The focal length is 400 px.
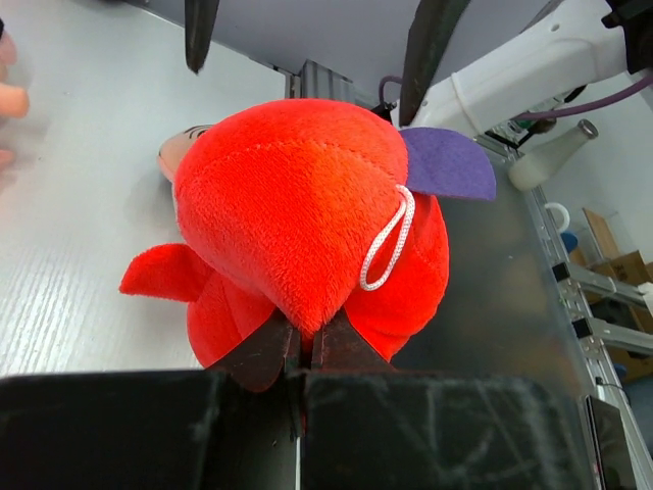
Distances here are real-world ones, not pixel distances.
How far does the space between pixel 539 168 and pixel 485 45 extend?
10.51 inches

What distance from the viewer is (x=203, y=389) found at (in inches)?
1.38

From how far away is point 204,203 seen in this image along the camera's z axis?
4.74 inches

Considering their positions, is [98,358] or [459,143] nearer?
[459,143]

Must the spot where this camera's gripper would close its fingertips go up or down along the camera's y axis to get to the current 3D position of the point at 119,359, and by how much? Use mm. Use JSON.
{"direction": "down", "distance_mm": 72}

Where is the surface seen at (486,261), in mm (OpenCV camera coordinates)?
(258, 18, 655)

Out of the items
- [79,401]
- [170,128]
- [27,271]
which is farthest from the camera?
[170,128]

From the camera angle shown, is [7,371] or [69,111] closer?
[7,371]

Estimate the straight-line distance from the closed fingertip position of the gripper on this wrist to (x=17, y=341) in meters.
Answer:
0.271

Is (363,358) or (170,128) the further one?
(170,128)

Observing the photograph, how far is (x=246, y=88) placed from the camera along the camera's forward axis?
0.563 meters

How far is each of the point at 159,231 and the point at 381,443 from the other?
402 millimetres

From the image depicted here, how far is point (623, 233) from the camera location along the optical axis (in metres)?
1.606

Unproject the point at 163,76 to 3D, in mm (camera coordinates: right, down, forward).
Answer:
(-207, -218, 495)

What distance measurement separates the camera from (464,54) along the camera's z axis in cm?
64.8

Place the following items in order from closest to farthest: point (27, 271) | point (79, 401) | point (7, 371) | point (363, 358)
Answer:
point (79, 401)
point (363, 358)
point (7, 371)
point (27, 271)

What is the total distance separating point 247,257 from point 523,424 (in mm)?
91

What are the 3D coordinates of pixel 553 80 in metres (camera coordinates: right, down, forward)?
(0.193, -0.147, 0.340)

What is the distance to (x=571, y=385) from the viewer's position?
0.611 meters

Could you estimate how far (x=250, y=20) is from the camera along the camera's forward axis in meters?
0.606

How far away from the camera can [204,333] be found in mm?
153

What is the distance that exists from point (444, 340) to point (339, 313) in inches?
17.59

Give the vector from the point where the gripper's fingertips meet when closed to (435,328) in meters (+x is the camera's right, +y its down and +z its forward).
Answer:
(0.145, 0.085, 0.374)

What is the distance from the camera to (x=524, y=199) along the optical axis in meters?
0.841

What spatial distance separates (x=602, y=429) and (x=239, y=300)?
635 millimetres

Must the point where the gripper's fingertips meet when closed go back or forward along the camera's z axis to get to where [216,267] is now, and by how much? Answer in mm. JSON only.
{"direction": "back", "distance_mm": 21}

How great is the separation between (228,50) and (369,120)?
0.545m
